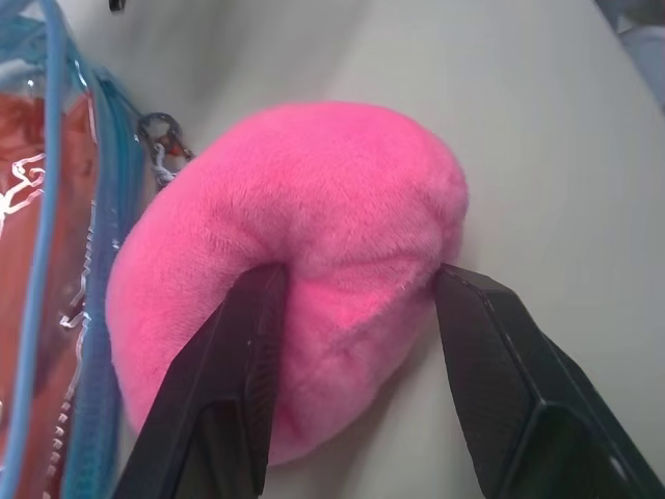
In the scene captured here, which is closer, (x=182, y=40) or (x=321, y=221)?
(x=321, y=221)

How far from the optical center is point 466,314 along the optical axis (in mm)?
84

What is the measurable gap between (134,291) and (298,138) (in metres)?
0.05

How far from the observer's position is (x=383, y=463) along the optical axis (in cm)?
9.6

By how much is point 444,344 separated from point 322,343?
31mm

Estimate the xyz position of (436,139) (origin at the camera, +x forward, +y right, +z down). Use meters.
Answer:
(0.099, 0.025, -0.027)

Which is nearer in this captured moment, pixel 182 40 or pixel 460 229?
pixel 460 229

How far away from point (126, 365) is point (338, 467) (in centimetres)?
5.5

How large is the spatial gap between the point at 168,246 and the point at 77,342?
1.84 inches

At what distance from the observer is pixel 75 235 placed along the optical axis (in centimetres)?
12.5

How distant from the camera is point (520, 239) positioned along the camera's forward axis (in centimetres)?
10.8

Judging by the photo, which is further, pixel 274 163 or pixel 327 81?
pixel 327 81

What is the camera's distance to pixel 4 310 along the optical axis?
0.12 meters

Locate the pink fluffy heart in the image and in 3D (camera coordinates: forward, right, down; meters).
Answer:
[301,251], at (0.093, -0.007, 0.000)

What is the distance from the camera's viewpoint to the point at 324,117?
9.9 cm

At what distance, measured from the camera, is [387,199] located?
0.288 ft

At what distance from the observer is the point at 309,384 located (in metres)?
0.09

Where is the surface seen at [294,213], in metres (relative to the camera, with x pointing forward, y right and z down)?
(0.090, -0.008, -0.008)
